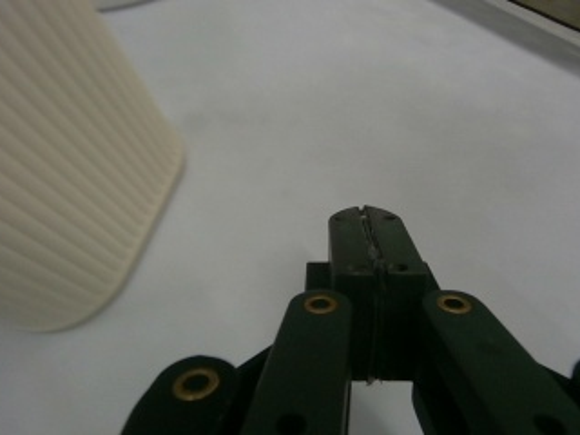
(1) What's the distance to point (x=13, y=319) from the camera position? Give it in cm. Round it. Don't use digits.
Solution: Fourteen centimetres
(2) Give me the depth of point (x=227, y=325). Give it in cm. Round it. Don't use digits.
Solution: Fourteen centimetres
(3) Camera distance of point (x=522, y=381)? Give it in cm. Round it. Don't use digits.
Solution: Five centimetres
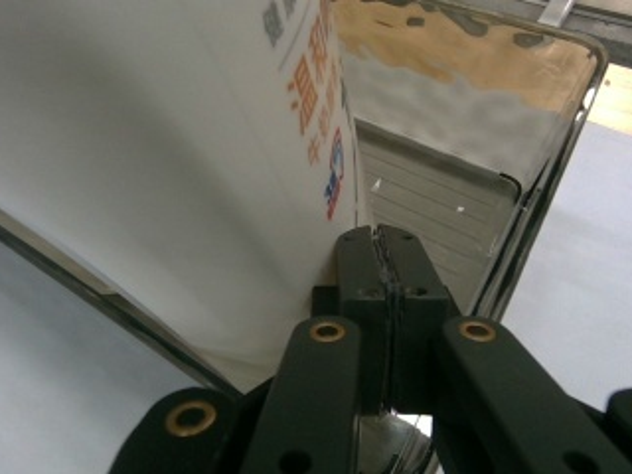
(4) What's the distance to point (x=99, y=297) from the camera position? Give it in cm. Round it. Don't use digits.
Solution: Nineteen centimetres
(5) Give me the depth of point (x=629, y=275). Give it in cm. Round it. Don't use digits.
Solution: Seventeen centimetres
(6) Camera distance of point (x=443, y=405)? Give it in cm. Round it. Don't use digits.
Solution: Seven centimetres
